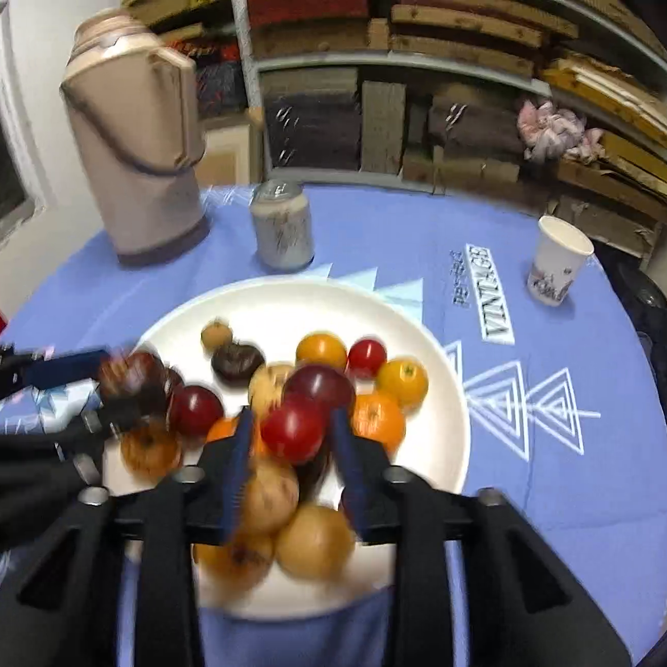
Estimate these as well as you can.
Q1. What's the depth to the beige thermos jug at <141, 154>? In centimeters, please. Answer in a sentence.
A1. From the lens, the beige thermos jug at <141, 154> is about 29.4 cm away.

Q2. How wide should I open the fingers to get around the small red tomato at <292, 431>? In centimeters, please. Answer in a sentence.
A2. The small red tomato at <292, 431> is approximately 2.9 cm in width.

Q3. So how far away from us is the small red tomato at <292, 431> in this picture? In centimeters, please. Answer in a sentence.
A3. The small red tomato at <292, 431> appears at a camera distance of 12.6 cm.

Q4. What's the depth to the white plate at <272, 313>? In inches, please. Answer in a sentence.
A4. The white plate at <272, 313> appears at a camera distance of 11.0 in.

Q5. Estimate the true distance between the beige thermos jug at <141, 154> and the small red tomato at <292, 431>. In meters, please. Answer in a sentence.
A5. Between the beige thermos jug at <141, 154> and the small red tomato at <292, 431>, the distance is 0.352 m.

